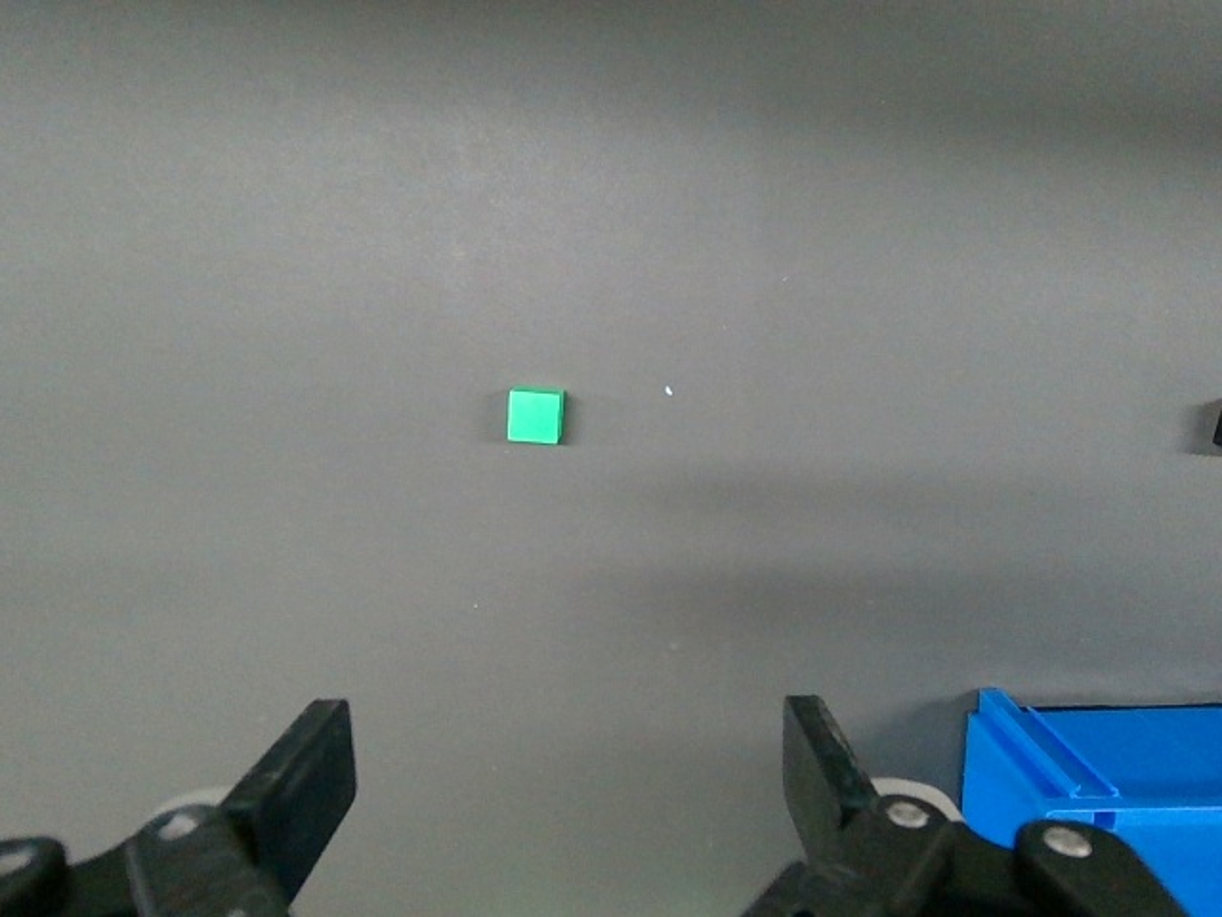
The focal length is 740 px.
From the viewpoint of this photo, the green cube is 53 cm away.
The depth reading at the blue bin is 50 cm.
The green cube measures 4 cm across.
